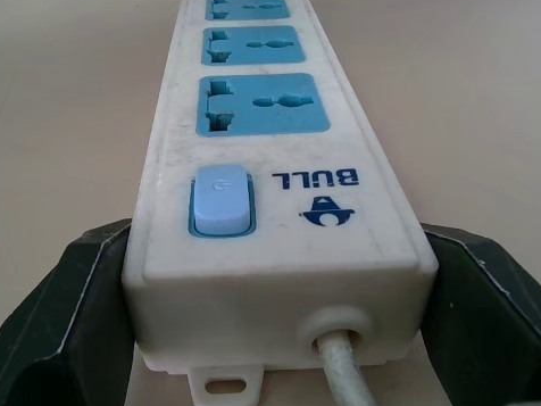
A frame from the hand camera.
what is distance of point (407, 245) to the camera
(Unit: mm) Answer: Approx. 81 mm.
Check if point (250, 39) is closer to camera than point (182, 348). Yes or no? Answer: No.
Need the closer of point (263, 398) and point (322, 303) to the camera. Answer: Point (322, 303).
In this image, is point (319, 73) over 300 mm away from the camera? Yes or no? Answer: No.
